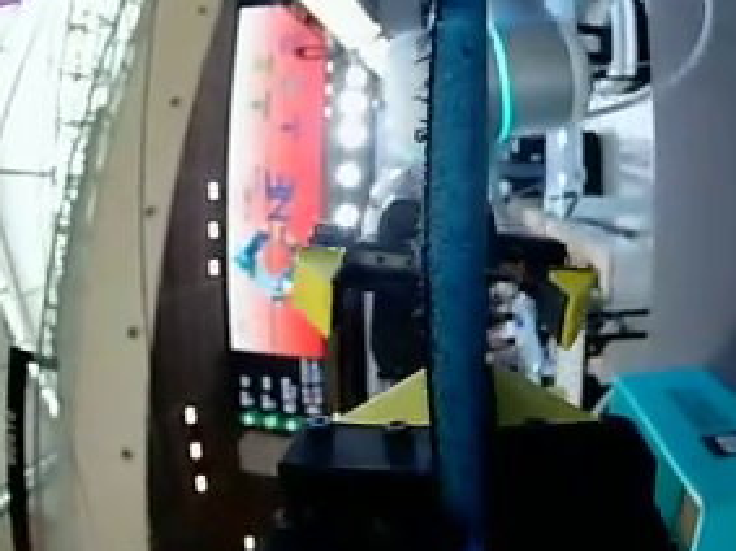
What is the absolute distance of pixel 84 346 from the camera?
5525 mm

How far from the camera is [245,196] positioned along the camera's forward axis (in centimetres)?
674.6

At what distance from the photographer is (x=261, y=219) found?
6775 mm

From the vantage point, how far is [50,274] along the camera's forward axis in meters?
5.275

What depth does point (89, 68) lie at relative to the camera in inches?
196.20

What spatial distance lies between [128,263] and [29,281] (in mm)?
1176

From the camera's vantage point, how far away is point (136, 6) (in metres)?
5.138

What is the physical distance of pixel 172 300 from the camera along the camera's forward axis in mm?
6160

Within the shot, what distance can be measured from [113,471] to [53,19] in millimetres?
4809

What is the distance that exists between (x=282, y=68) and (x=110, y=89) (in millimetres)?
2195

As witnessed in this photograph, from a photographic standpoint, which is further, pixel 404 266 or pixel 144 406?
pixel 144 406

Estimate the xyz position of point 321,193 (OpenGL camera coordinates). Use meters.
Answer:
(-0.572, 0.973, -6.611)

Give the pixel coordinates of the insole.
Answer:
(461, 118)

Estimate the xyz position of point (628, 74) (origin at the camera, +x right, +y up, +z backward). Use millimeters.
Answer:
(1354, 1029, -2504)

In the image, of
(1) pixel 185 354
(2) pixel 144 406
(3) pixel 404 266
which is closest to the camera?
(3) pixel 404 266

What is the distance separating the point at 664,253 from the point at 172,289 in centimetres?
598.1

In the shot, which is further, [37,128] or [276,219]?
[276,219]

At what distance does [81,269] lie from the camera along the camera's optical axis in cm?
552.4
